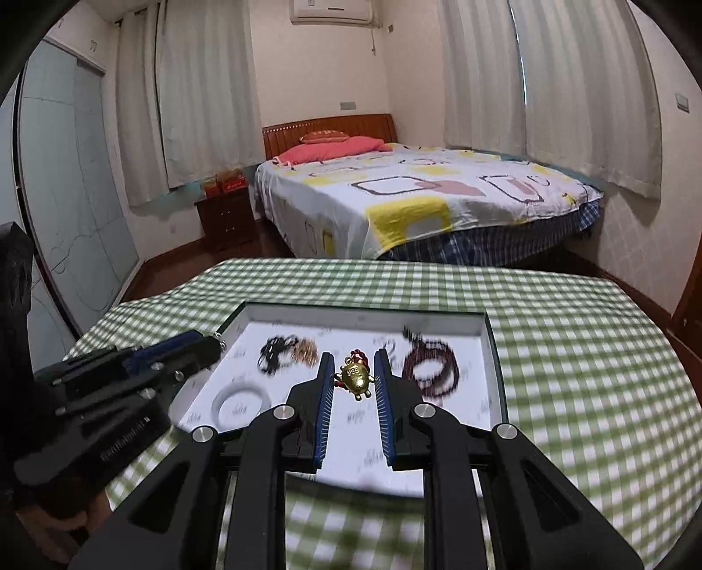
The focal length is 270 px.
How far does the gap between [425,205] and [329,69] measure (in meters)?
2.523

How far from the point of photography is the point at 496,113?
1310mm

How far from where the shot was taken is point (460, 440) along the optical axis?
6.3 cm

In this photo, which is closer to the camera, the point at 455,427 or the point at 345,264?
the point at 455,427

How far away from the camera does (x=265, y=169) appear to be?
187.7 centimetres

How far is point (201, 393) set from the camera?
0.274 metres

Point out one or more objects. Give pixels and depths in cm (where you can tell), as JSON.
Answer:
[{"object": "tray", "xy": [489, 347], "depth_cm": 26.1}, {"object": "white bangle", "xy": [238, 403]}]

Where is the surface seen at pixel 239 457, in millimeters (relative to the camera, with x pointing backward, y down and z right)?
(-63, 48, -34)

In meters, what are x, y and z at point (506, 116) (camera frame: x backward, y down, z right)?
(-1.249, -1.142, 0.979)

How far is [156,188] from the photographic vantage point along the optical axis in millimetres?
1749

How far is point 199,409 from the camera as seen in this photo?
25.3 centimetres

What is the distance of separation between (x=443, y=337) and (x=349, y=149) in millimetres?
2017

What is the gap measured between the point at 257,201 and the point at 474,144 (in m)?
1.903

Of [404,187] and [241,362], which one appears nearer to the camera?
[241,362]

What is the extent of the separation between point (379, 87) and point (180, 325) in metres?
3.020

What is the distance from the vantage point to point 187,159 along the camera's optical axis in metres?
1.769

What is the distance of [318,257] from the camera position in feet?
2.962

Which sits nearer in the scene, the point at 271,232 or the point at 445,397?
the point at 445,397
